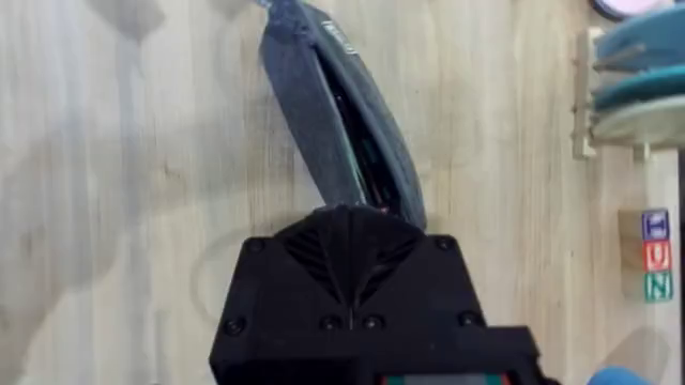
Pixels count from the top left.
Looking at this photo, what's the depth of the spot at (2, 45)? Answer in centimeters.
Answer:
Around 35.6 cm
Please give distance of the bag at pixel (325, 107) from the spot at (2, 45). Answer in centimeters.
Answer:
Around 31.0 cm
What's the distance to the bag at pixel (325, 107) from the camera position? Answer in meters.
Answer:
Around 0.301 m
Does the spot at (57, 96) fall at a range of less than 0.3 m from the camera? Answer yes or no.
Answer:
No
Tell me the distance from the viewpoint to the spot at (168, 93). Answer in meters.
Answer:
Around 0.369 m
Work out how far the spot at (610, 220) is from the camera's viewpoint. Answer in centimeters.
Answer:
Around 41.1 cm
